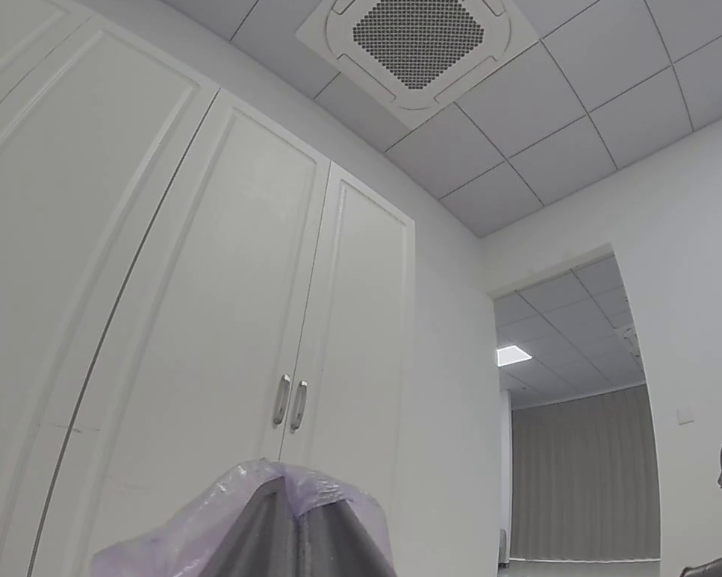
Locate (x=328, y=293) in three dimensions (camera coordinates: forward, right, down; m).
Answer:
(0.973, -0.080, 0.013)

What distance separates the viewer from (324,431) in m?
0.828

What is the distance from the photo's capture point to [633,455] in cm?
537.3

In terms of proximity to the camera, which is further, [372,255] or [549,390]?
[549,390]

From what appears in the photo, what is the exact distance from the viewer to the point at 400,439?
3.245ft

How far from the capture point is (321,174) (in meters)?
1.109

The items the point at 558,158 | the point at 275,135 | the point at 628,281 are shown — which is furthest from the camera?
the point at 558,158

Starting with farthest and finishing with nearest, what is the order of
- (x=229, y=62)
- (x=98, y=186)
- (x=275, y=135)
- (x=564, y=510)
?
(x=564, y=510)
(x=229, y=62)
(x=275, y=135)
(x=98, y=186)

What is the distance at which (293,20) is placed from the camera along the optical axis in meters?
1.775

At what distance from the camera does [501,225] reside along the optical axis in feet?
10.112

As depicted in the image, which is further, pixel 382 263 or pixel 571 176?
pixel 571 176

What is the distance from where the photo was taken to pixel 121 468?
1.674ft

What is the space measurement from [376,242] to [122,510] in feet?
3.134

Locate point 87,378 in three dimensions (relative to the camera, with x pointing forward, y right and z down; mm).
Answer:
(517, -435, 149)

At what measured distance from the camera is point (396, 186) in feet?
8.399

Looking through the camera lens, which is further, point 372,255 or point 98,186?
point 372,255

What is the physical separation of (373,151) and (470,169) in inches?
26.69

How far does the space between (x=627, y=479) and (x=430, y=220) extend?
227.55 inches

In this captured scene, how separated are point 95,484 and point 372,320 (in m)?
0.759

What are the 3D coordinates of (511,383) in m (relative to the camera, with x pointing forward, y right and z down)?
(6.257, 2.514, 1.552)

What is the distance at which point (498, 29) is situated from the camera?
170.6cm

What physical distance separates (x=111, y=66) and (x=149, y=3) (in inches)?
55.80

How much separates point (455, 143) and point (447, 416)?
1673 mm
